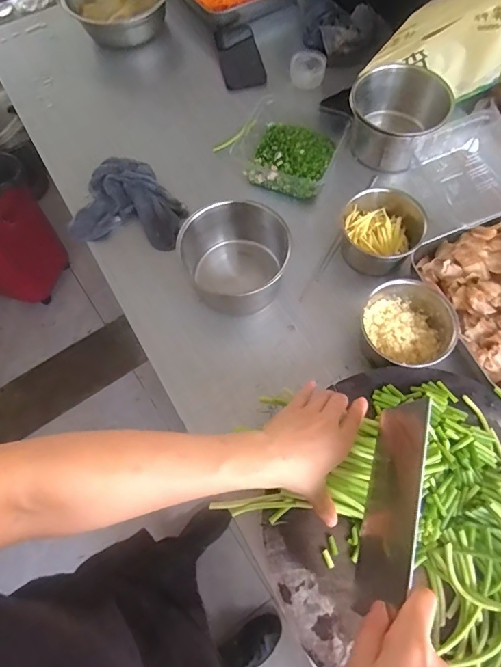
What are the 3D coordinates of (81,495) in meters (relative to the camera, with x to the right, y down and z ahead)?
(-0.119, 0.114, 0.305)

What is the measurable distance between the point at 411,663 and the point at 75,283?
147.1 cm

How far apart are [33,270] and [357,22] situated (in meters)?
1.131

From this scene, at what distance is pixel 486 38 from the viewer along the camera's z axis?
0.640 metres

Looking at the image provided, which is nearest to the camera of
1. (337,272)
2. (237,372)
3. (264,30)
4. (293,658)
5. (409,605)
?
(409,605)

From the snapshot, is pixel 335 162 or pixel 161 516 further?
pixel 161 516

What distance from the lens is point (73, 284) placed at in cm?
150.6

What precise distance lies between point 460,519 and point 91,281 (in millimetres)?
1357

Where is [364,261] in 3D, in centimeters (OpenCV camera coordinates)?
(17.3, -11.0, 65.7)

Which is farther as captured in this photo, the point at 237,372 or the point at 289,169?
the point at 289,169

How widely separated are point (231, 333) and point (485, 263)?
0.362 meters

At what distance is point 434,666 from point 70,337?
1452 mm

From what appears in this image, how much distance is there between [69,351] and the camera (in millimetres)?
1484

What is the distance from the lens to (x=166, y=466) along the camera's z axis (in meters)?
0.330

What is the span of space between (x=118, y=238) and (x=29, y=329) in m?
0.958

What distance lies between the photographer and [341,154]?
0.708 m

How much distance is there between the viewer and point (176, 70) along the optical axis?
36.77 inches

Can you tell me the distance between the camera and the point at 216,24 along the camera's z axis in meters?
0.879

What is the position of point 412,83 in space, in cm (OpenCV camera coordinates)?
(26.3, -40.7, 70.4)

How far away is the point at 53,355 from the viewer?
1484 mm

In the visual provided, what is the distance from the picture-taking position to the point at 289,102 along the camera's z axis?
31.63 inches

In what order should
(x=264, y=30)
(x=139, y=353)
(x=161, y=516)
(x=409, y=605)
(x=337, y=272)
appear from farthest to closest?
(x=139, y=353), (x=161, y=516), (x=264, y=30), (x=337, y=272), (x=409, y=605)

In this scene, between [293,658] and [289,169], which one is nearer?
[289,169]
